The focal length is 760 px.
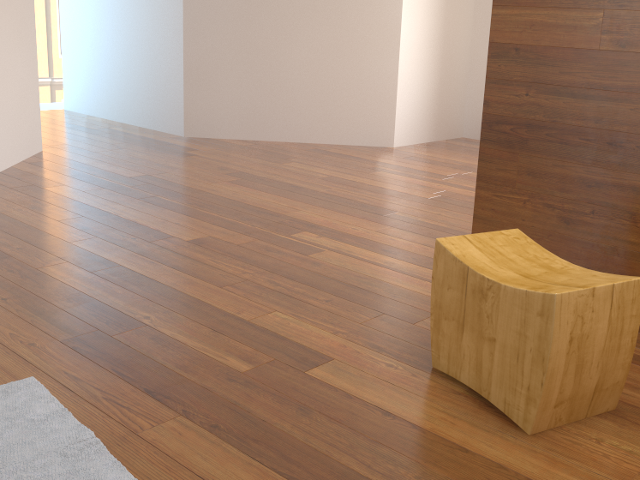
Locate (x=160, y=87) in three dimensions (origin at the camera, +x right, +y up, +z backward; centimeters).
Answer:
(-142, 137, -683)

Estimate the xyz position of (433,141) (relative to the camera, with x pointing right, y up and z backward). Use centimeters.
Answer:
(107, 93, -708)

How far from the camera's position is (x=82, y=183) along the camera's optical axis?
4.85 meters

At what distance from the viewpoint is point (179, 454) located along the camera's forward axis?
1.97 m

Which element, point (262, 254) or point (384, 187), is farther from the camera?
point (384, 187)

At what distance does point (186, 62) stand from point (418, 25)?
2.03 metres

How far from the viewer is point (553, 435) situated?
2097 millimetres

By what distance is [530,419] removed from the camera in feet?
6.80

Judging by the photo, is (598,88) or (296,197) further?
(296,197)

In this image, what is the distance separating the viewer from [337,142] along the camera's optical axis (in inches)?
263

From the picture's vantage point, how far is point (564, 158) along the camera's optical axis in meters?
2.89

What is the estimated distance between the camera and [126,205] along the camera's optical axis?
436 centimetres

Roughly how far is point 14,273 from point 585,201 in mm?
2317

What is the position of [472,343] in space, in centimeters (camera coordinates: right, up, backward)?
(46, -31, -228)

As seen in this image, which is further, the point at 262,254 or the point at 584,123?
the point at 262,254

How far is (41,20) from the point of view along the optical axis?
15.9m

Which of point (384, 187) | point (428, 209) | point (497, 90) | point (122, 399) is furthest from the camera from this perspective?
point (384, 187)

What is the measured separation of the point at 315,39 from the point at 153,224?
303 centimetres

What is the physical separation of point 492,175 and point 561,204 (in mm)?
330

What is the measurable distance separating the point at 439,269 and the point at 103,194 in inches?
110

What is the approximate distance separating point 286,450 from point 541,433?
2.34ft

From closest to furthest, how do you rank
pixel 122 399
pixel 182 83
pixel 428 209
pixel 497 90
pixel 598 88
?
pixel 122 399 < pixel 598 88 < pixel 497 90 < pixel 428 209 < pixel 182 83

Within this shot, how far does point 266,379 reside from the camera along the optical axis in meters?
2.37
